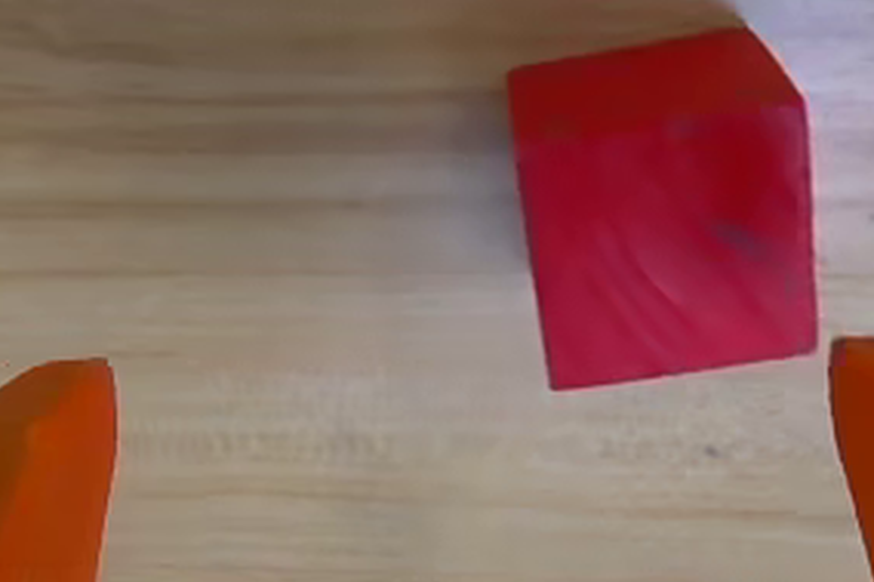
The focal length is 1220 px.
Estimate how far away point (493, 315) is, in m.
0.223
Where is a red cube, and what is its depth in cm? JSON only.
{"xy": [666, 170], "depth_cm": 16.5}
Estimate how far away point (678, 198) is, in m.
0.167
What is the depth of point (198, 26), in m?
0.201
